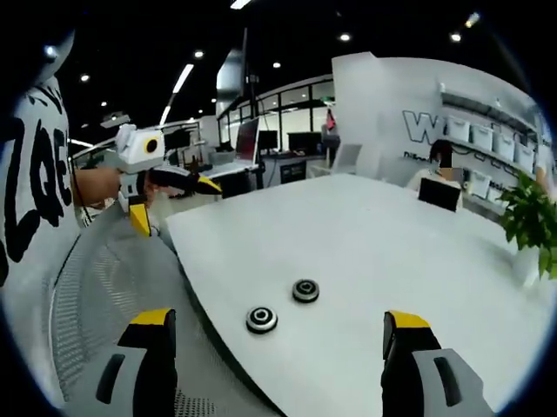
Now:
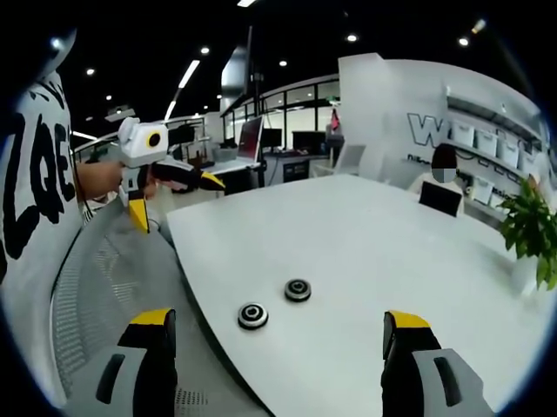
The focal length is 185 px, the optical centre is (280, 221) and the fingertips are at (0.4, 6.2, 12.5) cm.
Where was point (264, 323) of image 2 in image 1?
[273, 327]
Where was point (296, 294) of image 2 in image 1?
[304, 295]
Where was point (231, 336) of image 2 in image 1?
[240, 341]
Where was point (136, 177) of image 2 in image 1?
[135, 183]
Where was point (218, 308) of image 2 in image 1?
[225, 313]
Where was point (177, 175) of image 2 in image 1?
[174, 180]
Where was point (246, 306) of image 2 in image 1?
[255, 309]
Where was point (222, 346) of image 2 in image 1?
[231, 351]
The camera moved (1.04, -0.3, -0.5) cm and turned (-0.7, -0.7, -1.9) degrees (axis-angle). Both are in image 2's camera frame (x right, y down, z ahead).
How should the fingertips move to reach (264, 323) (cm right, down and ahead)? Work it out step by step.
Same point in image 1: (273, 327)
Lens distortion: too large to triangulate
Depth by eye ≈ 22.7 cm
Right of the camera ≈ -2.1 cm
Down from the camera ≈ 14.2 cm
Offset = (right, down, depth) - fingertips = (-2.1, 14.2, 22.7) - (0.4, 6.2, 12.5) = (-2.5, 8.0, 10.2) cm
Between the fingers? no
